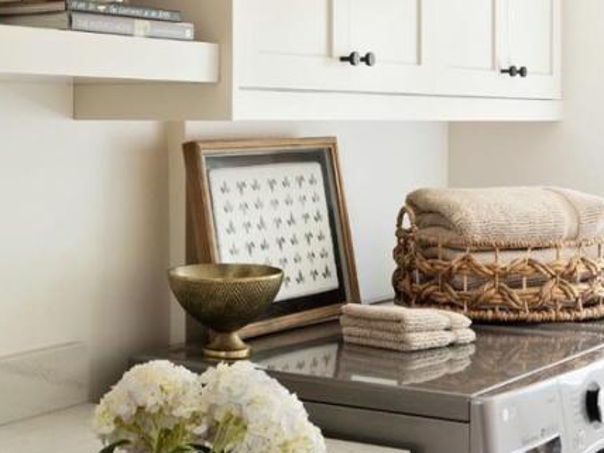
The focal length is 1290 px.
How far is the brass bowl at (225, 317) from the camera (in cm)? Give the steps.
Opposite edges: (169, 286), (281, 286)
Real size: about 18.2 cm
Apparent size = 281 - 169 = 112 px
Depth = focal length * real size / apparent size = 1290 * 18.2 / 112 = 209.6 cm
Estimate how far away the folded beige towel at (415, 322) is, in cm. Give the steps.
Opposite edges: (340, 323), (472, 326)
Real size: about 22.8 cm
Apparent size = sqrt((472 - 340)^2 + (326 - 323)^2) = 132 px
Depth = focal length * real size / apparent size = 1290 * 22.8 / 132 = 222.8 cm
